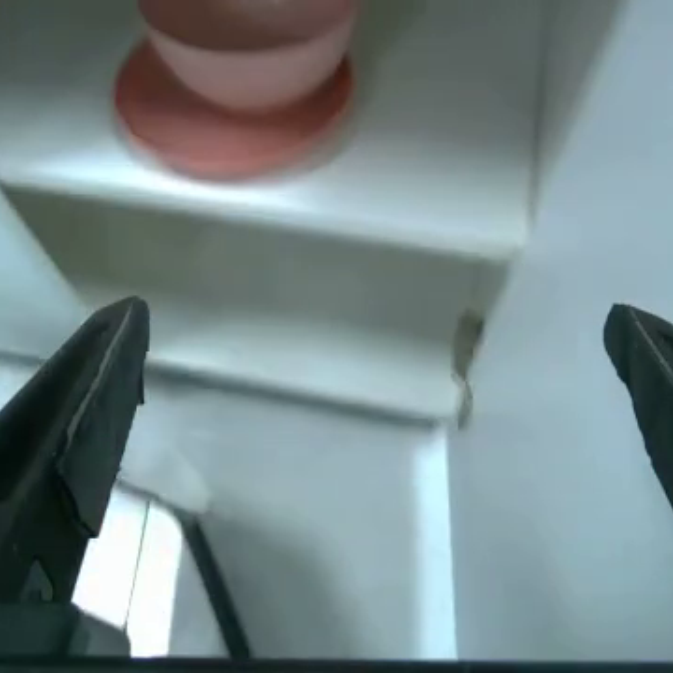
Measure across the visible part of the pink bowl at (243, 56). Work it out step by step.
Actual span ≈ 12.0 cm
Endpoints: (161, 56), (343, 56)
Span in the image = 343 − 161 = 182 px
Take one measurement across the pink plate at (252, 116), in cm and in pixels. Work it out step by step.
Actual span ≈ 15.9 cm
Endpoints: (116, 105), (336, 124)
Span in the image = √((336 − 116)² + (124 − 105)²) = 221 px
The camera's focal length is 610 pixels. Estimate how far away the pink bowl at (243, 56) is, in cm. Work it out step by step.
Depth = focal length × actual span ÷ span in the image = 610 × 12.0 ÷ 182 = 40.2 cm
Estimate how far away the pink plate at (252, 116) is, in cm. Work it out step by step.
Depth = focal length × actual span ÷ span in the image = 610 × 15.9 ÷ 221 = 43.9 cm
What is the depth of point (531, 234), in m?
0.399
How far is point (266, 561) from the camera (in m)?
0.697
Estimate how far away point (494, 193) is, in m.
0.413
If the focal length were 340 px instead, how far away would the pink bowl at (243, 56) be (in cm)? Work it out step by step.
Depth = focal length × actual span ÷ span in the image = 340 × 12.0 ÷ 182 = 22.4 cm
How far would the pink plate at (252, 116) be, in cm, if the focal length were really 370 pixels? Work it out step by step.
Depth = focal length × actual span ÷ span in the image = 370 × 15.9 ÷ 221 = 26.6 cm
